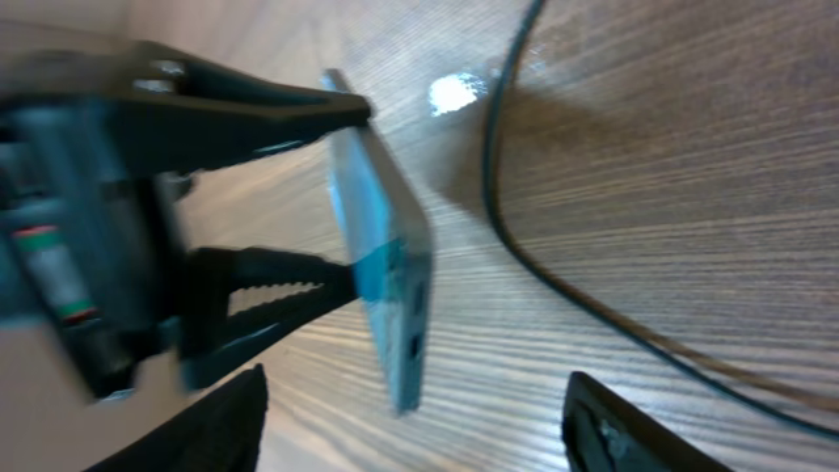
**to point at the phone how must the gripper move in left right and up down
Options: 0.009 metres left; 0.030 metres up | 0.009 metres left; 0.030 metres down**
0.009 metres left; 0.030 metres up

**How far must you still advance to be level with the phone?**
0.031 metres

